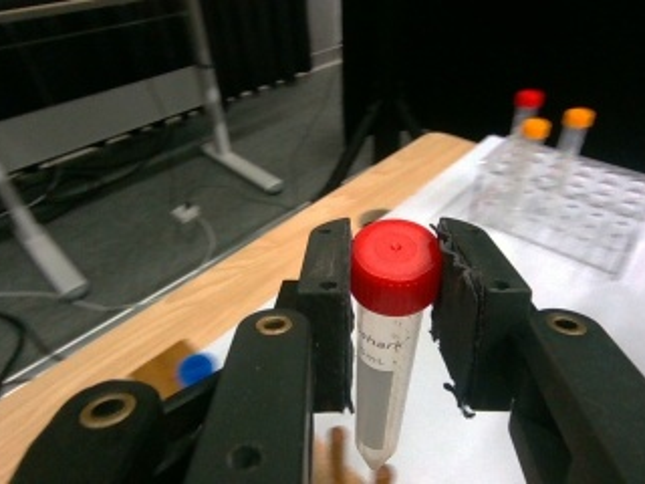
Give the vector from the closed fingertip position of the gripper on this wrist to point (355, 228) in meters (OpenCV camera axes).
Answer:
(0.022, -0.023, 0.395)

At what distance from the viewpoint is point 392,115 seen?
159.2 cm

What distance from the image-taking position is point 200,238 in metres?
1.492

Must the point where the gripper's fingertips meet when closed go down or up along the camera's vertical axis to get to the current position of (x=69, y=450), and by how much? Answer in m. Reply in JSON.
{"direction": "down", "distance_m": 0.016}

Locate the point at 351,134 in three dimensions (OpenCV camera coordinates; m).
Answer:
(0.111, -0.401, 1.626)

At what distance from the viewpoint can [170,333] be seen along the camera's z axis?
402 mm

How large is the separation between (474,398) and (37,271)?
1.618m

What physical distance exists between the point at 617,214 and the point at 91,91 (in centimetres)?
199.0

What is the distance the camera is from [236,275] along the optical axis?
1.495ft

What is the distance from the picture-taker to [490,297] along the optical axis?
0.071m

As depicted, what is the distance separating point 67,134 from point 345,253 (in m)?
1.668

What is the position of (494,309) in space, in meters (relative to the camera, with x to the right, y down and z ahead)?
(0.029, 0.011, 0.071)

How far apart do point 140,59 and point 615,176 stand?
78.47 inches

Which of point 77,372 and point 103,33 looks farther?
point 103,33

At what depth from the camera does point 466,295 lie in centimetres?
7.8

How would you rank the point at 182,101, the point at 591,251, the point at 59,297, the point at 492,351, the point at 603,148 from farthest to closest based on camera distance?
the point at 182,101 > the point at 59,297 > the point at 603,148 > the point at 591,251 > the point at 492,351

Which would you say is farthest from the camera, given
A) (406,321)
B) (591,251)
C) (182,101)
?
(182,101)

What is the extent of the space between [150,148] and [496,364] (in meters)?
2.126

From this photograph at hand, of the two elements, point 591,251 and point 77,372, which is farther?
point 591,251

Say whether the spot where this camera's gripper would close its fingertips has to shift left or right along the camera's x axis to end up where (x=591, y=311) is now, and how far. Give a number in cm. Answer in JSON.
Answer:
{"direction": "right", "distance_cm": 21.6}

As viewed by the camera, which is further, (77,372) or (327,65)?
(327,65)

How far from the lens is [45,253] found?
142.5 cm

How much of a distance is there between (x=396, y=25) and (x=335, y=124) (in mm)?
807

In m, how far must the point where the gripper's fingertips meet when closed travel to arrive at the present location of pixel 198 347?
0.311

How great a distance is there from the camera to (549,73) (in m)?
1.028

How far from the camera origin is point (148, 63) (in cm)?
195.7

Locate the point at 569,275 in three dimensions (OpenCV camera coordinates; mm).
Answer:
(233, 31, 397)
